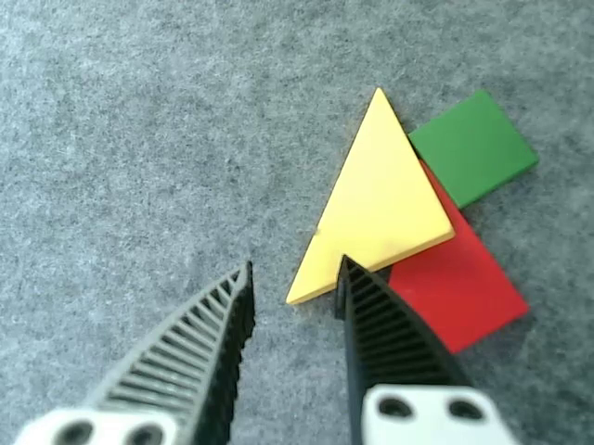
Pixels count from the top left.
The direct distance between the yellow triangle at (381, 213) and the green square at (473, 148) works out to 4.4 centimeters.
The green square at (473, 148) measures 3.4 centimeters across.
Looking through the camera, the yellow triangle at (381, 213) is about 15.6 centimeters away.
